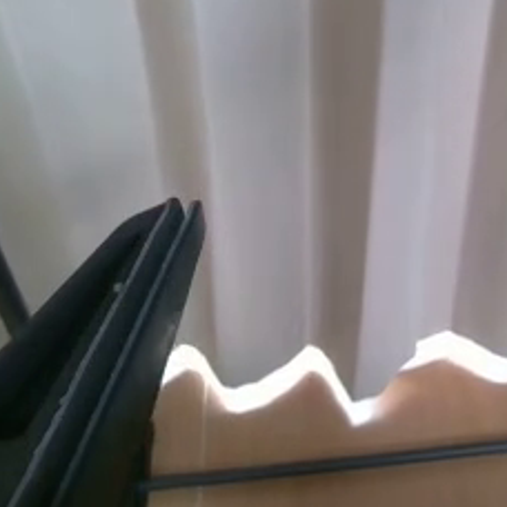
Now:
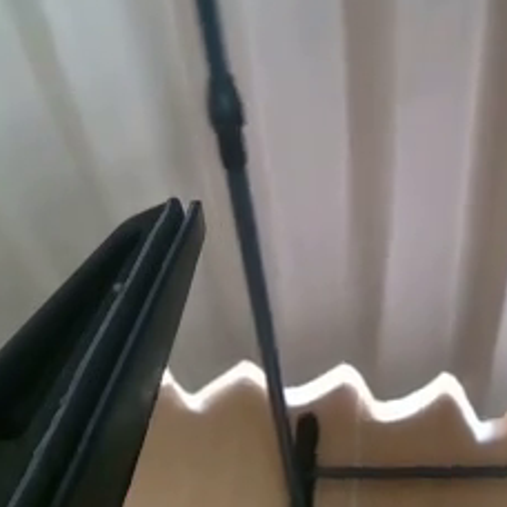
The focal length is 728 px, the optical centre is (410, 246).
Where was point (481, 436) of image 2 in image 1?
[356, 419]
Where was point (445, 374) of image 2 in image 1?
[311, 349]
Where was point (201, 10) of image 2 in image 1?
out of view
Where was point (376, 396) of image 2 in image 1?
[226, 383]
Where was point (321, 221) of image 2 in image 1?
[117, 158]
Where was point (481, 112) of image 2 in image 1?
out of view
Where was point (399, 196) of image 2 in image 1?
[213, 116]
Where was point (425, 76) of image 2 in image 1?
out of view
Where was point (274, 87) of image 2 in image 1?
out of view
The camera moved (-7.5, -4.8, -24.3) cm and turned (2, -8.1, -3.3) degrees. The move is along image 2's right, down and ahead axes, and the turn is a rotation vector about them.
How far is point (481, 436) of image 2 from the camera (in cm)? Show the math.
In image 1: (356, 419)
Lens distortion: small
Corrected for the turn = (356, 419) rotated by (-2, 8.1, 3.3) degrees = (448, 445)
Disparity in x = 448 − 481 = -33 px
Pixels from centre = 448 − 410 = 38 px
Depth = (focal length × move right − pixels from centre × move ahead) ÷ disparity = (728 × (-7.5) − 38 × (-24.3)) ÷ (-33) = (-5460 − (-923.4)) ÷ (-33) = -4536.6 ÷ (-33) = 137.5 cm
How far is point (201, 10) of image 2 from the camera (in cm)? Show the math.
In image 1: out of view, so can't triangulate
Estimated depth ≈ 60.2 cm
